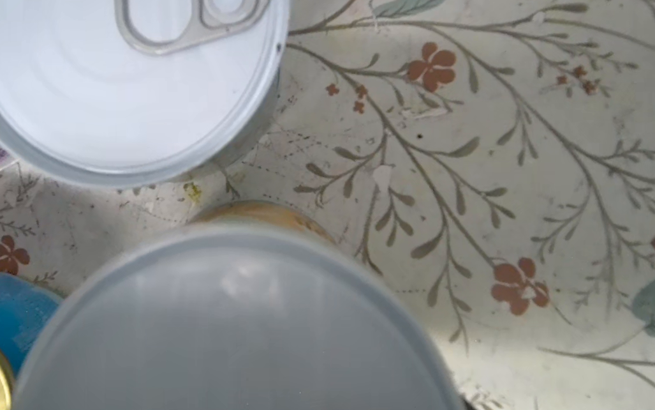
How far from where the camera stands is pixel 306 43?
148 millimetres

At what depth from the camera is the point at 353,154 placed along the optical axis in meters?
0.153

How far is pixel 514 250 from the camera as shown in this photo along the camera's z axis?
6.41 inches

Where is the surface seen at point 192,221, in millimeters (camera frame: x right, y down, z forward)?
(-49, 5, 147)

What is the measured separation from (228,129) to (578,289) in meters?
0.136

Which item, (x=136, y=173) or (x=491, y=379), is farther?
(x=491, y=379)

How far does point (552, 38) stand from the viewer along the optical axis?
15.9 cm

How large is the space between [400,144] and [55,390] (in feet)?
0.406

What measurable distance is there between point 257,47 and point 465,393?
133 mm

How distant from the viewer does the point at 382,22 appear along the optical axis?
151 millimetres

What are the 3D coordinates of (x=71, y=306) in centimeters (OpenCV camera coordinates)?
(-3.9, 1.5, 6.1)

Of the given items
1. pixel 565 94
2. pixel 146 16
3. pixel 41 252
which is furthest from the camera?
pixel 565 94

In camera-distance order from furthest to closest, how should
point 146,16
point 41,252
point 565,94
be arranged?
point 565,94 > point 41,252 > point 146,16

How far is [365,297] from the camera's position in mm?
69

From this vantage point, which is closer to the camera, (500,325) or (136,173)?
(136,173)

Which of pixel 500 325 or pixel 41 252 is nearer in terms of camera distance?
pixel 41 252

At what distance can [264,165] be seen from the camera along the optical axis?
149 mm

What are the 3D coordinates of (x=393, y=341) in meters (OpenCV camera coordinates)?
(0.009, 0.019, 0.069)

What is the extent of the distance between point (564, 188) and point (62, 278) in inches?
6.98

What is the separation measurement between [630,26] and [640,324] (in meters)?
0.094

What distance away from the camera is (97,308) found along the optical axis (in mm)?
61

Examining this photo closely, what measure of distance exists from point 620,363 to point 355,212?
100mm

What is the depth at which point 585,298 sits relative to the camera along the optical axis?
0.549 feet
